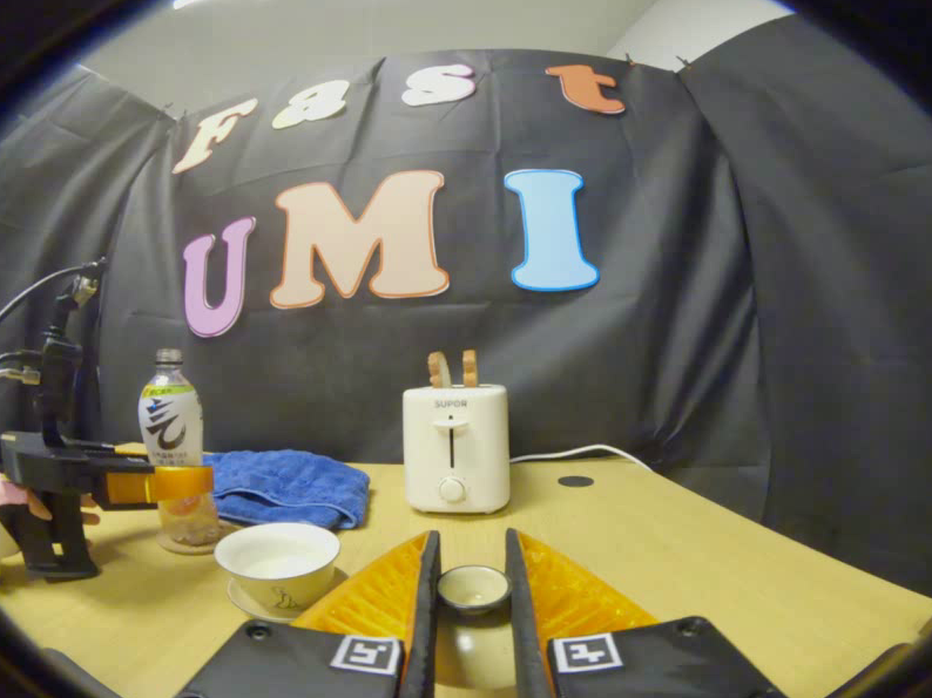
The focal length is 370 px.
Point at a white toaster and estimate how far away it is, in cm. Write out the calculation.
Position in the image: (457, 472)
Endpoints: (404, 448), (508, 448)
Apparent size = 508 - 404 = 104 px
Real size ≈ 13.6 cm
Depth = focal length · real size / apparent size = 370 · 13.6 / 104 = 48.4 cm
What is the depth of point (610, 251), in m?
0.749
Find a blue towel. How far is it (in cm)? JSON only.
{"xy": [301, 487], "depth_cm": 45.2}
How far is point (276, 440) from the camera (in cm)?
78.2
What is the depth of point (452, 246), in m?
0.759
